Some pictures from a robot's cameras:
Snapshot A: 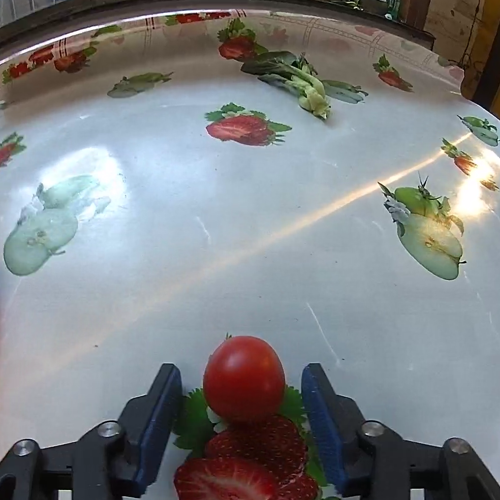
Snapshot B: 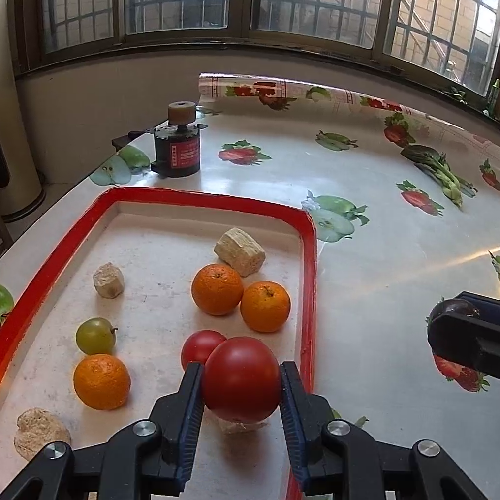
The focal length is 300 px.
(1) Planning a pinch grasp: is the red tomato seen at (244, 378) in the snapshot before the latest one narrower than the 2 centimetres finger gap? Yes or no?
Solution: No
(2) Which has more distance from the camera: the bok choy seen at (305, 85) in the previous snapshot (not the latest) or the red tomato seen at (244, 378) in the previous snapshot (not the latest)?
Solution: The bok choy
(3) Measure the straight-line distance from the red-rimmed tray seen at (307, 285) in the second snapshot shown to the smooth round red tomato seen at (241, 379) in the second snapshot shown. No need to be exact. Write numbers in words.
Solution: Fourteen centimetres
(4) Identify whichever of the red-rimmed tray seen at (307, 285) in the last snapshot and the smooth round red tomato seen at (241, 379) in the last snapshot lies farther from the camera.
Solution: The red-rimmed tray
